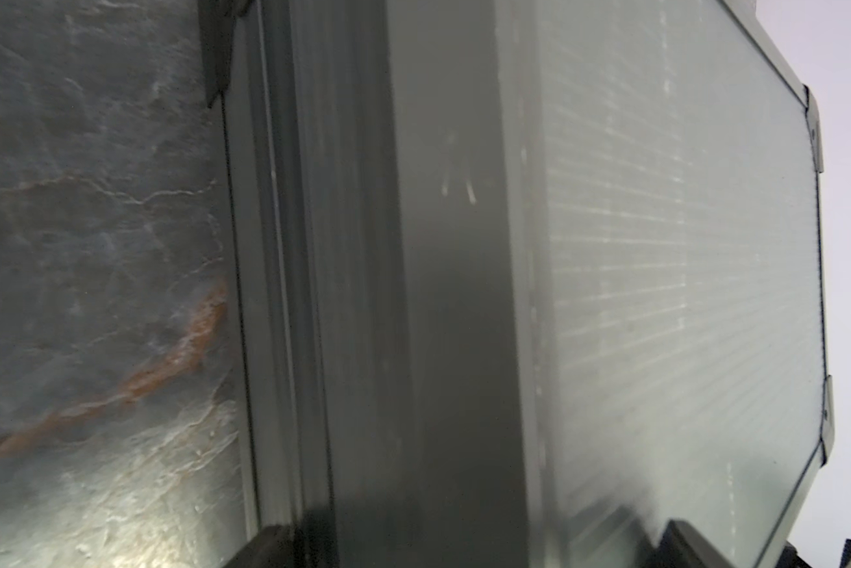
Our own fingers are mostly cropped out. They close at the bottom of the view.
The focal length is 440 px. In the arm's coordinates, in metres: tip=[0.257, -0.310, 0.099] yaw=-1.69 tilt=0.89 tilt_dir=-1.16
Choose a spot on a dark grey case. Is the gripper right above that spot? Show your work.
Dark grey case: at (517, 127)
Going straight down, the gripper lands at: (465, 549)
Gap right in the image: about -0.013 m (measured in the arm's xy plane; from this camera angle, the point appears right of the landing spot)
Gap up in the image: about 0.076 m
Image right, in the arm's axes = (cos(yaw), sin(yaw)) = (cos(-1.69), sin(-1.69)) = (-0.119, -0.993)
Image up, in the arm's axes = (-sin(yaw), cos(yaw)) = (0.993, -0.119)
Move = gap right * image right + gap up * image up = -0.013 * (-0.119, -0.993) + 0.076 * (0.993, -0.119) = (0.077, 0.004) m
Goal = tip + move = (0.257, -0.310) + (0.077, 0.004) = (0.334, -0.306) m
Length of the move = sqrt(0.077^2 + 0.004^2) = 0.077 m
Lined up (within 0.02 m)? 0.077 >= 0.02, so no
